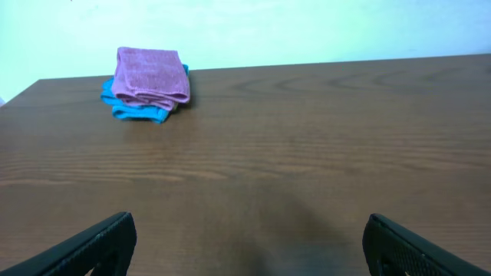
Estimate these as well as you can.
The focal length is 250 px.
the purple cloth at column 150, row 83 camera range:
40.8 centimeters
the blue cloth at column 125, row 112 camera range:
44.0 centimeters
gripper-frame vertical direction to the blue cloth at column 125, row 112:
Down
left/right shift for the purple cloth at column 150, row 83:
Left by 15.9 centimeters
